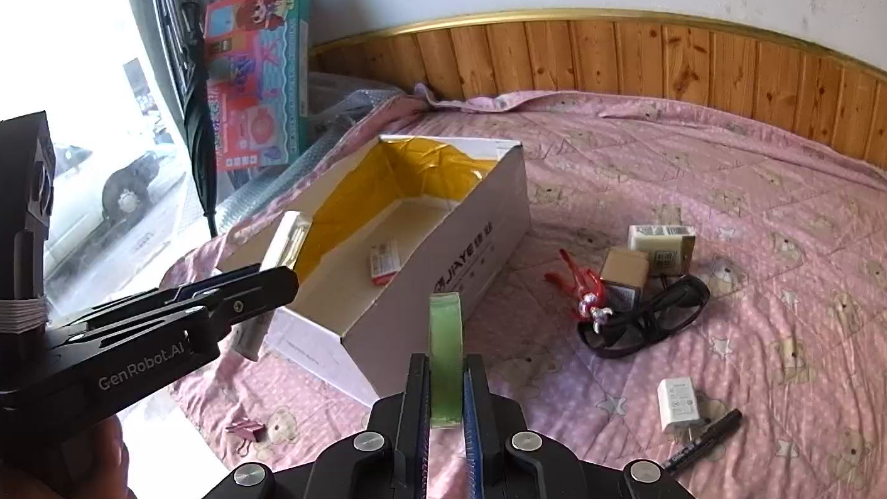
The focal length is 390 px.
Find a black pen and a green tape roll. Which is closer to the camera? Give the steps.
Black pen: pixel (726, 425), depth ≈ 23.4 cm
Green tape roll: pixel (446, 315), depth ≈ 12.4 cm
Depths: 12.4 < 23.4
Closer to the camera: green tape roll
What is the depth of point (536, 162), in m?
0.615
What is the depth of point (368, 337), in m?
0.277
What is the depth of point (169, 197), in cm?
352.0
